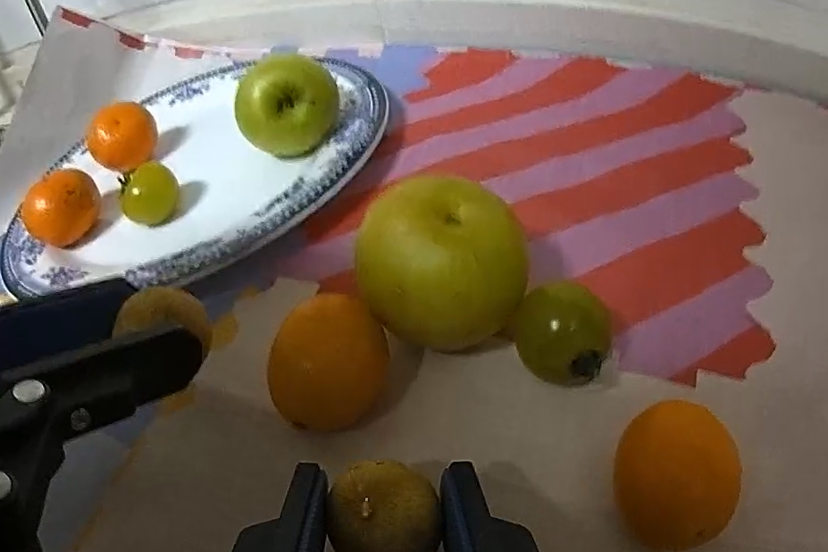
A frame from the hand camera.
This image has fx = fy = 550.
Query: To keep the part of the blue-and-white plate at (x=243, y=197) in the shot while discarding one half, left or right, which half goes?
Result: right
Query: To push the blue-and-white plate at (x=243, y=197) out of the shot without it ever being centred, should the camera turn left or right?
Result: right
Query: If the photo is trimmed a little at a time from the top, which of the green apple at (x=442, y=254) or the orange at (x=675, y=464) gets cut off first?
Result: the green apple
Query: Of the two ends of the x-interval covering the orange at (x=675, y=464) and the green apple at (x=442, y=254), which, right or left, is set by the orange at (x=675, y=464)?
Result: right
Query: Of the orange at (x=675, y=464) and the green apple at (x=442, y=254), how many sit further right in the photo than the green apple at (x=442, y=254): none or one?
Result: one
